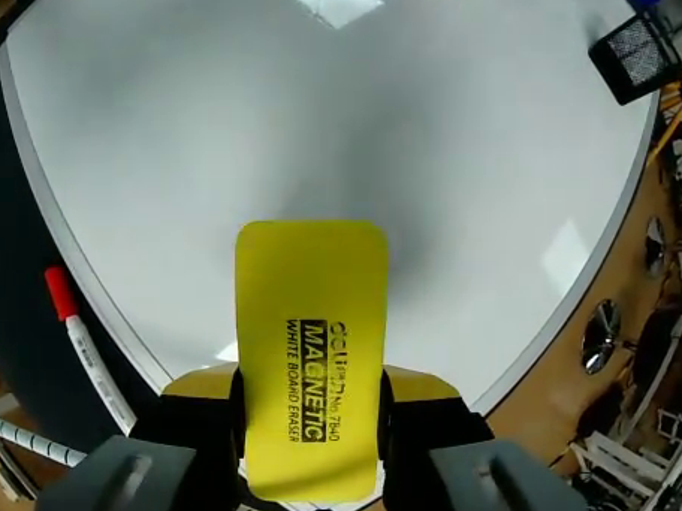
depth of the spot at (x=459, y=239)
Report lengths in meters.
I'd estimate 0.186 m.

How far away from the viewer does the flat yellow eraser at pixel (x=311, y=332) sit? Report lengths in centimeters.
9.0 cm from the camera.

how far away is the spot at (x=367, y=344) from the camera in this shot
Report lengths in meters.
0.092 m or so.

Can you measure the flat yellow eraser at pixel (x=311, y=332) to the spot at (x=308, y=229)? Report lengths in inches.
I'd say 1.2 in.

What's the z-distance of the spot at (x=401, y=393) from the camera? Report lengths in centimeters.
Depth: 8.4 cm.

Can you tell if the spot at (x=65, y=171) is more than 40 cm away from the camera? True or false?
False

